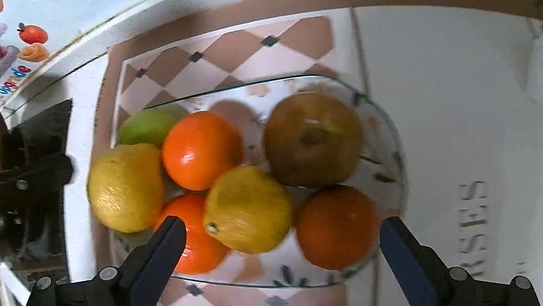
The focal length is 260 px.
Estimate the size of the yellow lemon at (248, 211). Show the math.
Actual size ≈ 5.3 cm
Edge pixels: (213, 185), (284, 237)
Size in the image = √((284 − 213)² + (237 − 185)²) = 88 px
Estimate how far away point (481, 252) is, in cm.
15.9
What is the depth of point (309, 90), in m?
0.194
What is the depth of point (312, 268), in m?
0.176
